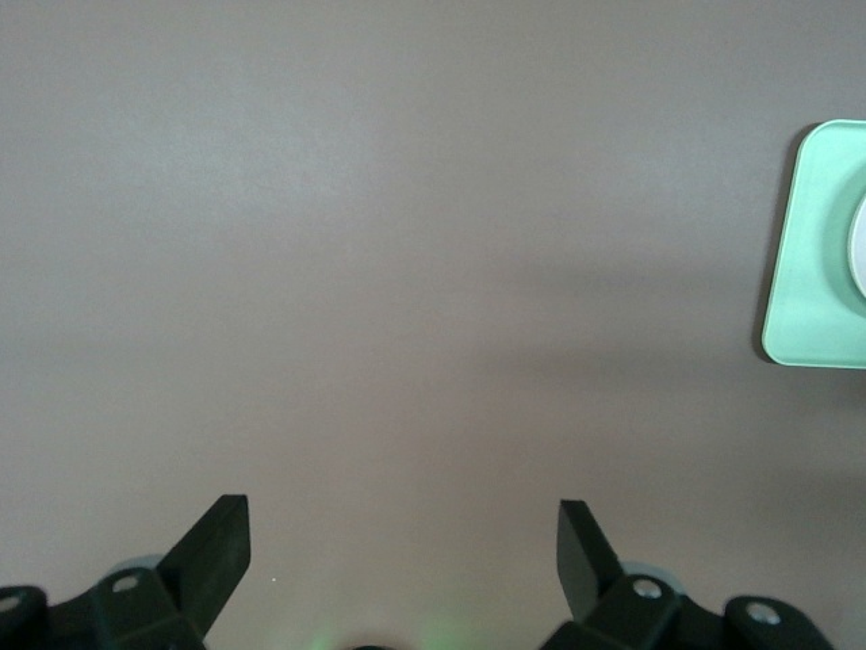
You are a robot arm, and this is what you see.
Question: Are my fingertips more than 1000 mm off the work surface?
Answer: No

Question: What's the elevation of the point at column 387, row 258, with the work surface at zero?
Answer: 0 mm

